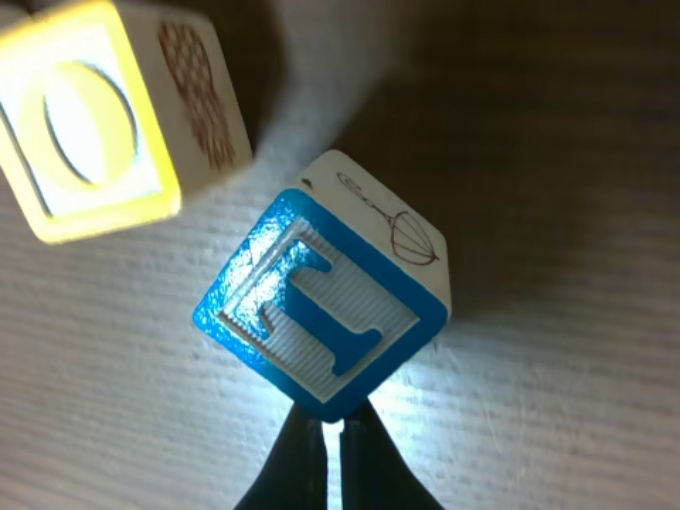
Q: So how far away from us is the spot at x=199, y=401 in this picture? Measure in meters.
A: 0.120 meters.
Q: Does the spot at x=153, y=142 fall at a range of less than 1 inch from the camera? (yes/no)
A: No.
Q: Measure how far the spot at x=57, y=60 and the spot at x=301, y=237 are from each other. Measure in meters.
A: 0.042 meters.
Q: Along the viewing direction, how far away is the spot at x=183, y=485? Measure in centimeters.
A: 13.4 centimeters.
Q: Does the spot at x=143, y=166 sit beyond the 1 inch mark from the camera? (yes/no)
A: Yes.
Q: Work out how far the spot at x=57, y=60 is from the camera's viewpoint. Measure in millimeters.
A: 61 millimeters.
